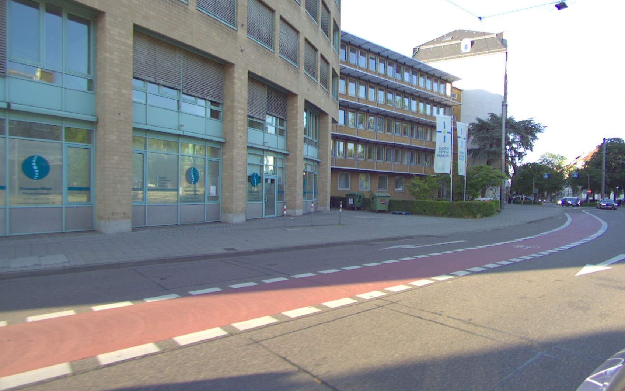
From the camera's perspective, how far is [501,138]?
1664 inches

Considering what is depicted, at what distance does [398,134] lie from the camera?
4204 centimetres

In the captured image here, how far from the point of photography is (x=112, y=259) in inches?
317

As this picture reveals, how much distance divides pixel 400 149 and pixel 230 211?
30177mm

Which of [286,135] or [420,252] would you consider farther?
[286,135]

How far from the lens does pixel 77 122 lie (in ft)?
37.9

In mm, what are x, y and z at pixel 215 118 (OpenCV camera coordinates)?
(-4292, -3271, 16071)

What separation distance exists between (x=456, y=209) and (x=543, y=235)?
9.10 m

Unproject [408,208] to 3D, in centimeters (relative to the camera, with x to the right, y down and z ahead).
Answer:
(697, 89, 2682)

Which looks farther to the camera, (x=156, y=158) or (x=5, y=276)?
(x=156, y=158)

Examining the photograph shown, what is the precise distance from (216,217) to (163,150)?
11.7 ft

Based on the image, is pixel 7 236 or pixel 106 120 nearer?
pixel 7 236

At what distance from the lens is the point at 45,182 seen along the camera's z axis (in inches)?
430

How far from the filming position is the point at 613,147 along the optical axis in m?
74.8

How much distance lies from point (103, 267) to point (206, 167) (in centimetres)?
837

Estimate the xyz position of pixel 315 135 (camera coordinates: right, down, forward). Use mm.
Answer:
(176, -4106, 26300)

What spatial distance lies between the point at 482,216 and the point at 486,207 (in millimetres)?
790

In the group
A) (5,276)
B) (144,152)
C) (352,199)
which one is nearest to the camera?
(5,276)

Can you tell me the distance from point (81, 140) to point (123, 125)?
116 inches

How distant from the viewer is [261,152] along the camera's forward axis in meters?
19.0

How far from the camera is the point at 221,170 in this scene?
53.7 ft

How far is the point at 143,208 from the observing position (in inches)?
524

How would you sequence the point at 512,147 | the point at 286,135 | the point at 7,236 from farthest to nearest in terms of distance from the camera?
the point at 512,147, the point at 286,135, the point at 7,236
